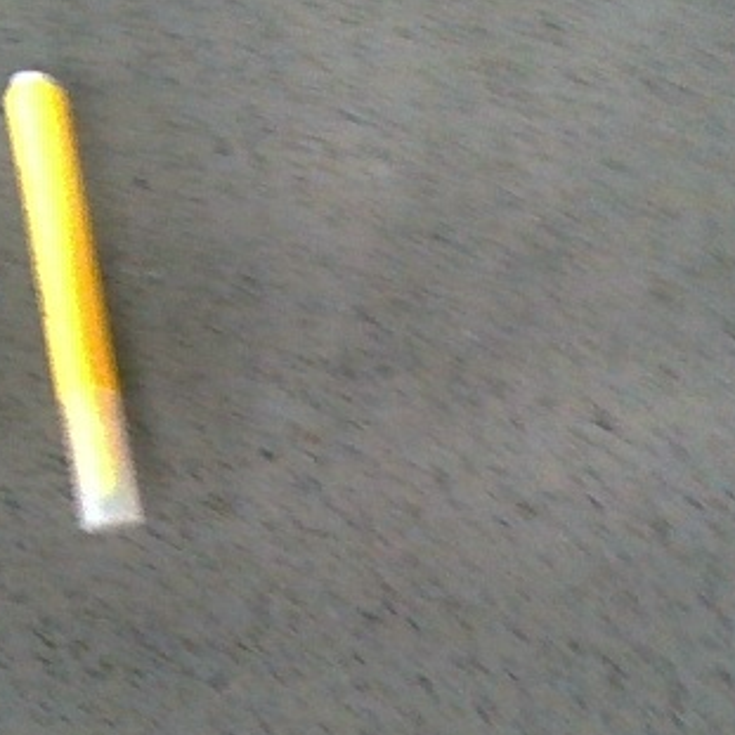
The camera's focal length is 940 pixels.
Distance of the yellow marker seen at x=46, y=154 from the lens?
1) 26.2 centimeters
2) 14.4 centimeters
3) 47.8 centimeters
1
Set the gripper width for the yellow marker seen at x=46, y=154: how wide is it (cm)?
1.6 centimeters.
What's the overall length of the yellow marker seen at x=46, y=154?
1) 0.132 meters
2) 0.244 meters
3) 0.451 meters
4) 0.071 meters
1
